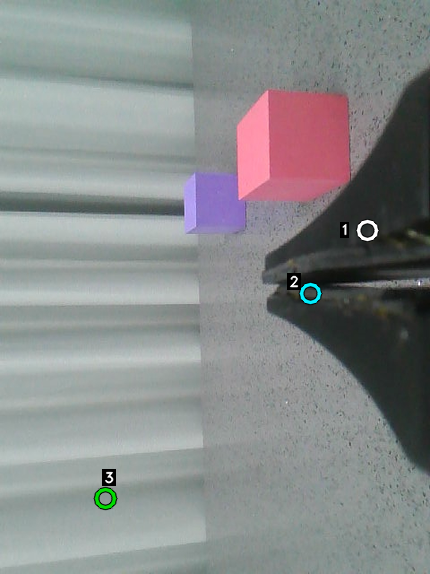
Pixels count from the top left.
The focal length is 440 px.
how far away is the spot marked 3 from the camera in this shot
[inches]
27.2
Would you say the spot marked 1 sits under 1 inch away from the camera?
No
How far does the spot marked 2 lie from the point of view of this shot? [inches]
3.6
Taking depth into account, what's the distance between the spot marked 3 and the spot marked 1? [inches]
28.7
